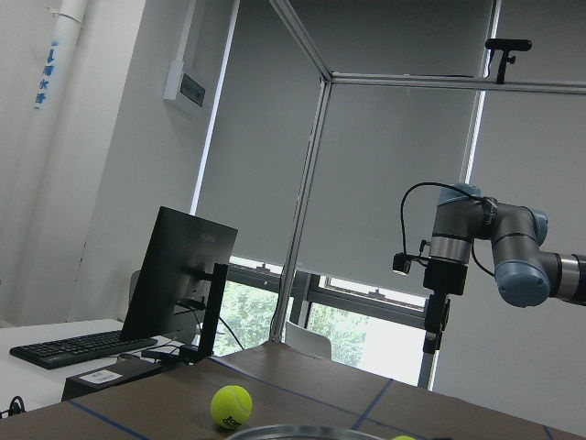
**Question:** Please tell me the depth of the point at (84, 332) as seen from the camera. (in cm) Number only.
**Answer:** 137

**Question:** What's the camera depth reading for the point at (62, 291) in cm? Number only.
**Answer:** 217

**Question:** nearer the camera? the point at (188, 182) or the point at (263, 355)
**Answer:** point at (263, 355)

